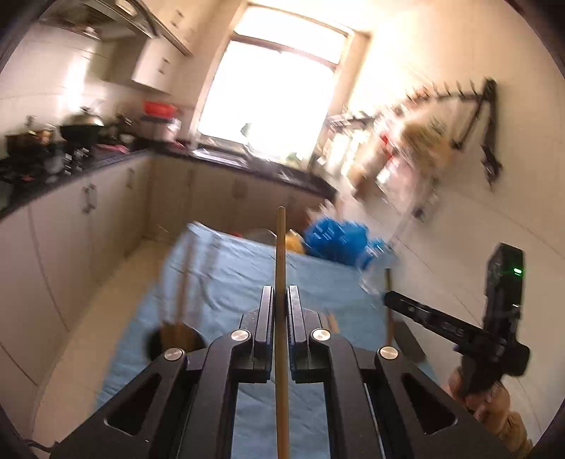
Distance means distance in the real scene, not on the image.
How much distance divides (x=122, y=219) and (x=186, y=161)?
2.029ft

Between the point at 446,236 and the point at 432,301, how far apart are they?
233mm

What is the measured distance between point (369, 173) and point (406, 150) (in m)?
0.395

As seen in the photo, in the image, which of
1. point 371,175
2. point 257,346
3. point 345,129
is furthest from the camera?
point 345,129

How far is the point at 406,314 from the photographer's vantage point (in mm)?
181

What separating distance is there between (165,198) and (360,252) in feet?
4.759

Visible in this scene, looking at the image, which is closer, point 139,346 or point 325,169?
point 139,346

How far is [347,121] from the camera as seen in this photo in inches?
55.56

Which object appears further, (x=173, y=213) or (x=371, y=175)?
(x=173, y=213)

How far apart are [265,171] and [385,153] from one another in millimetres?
925

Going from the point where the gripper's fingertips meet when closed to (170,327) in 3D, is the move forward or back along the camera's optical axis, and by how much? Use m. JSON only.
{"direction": "forward", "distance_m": 0.092}

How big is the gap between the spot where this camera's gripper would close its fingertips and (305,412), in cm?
28.3

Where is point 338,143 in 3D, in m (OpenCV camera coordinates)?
(0.507, -0.806, 1.728)

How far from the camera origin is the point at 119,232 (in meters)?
1.150

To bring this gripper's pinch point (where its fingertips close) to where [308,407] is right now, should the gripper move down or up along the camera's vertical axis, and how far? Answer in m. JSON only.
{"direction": "down", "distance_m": 0.246}

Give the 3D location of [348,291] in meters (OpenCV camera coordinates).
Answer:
(0.212, 0.174, 0.640)

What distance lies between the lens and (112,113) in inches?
45.25

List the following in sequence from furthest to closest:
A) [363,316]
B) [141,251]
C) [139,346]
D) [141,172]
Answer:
[141,251] → [141,172] → [363,316] → [139,346]

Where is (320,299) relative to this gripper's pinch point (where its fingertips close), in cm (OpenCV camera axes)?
(10.8, 13.6, 42.7)

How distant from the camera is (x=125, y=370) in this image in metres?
0.212

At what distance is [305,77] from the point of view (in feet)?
5.664

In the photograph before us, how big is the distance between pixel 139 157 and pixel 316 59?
6.148ft

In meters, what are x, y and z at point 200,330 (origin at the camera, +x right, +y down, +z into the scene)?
(-0.145, 0.171, 0.346)

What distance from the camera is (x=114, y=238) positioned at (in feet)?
3.605

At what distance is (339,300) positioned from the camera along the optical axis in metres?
0.584

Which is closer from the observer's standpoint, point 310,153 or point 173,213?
point 173,213

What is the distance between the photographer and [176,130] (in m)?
1.429
